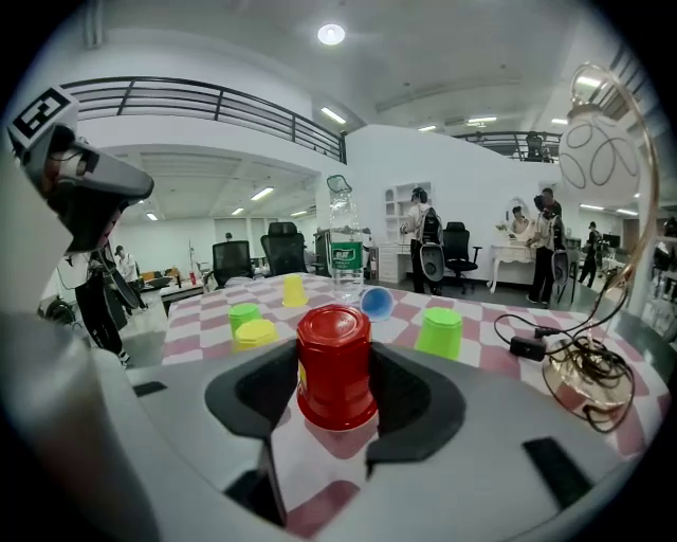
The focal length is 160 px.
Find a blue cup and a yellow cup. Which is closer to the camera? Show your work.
Blue cup: at (377, 302), depth ≈ 34.0 cm
Yellow cup: at (255, 333), depth ≈ 16.1 cm
Comparison: 16.1 < 34.0
Answer: yellow cup
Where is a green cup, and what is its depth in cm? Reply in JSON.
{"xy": [440, 333], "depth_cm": 15.7}
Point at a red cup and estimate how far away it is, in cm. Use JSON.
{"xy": [334, 398], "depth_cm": 7.4}
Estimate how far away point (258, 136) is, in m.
2.063
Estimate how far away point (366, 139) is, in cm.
316.7
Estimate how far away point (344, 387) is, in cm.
7.4
